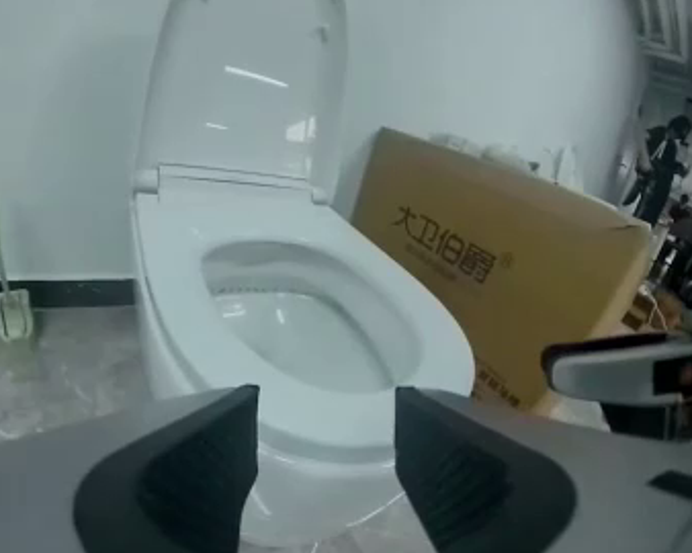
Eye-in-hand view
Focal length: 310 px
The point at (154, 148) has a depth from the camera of 430mm.
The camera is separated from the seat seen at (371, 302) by 439mm.
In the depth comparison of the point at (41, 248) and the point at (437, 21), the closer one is the point at (41, 248).
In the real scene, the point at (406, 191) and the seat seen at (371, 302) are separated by 536mm, point to point.
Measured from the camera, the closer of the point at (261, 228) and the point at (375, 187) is the point at (261, 228).
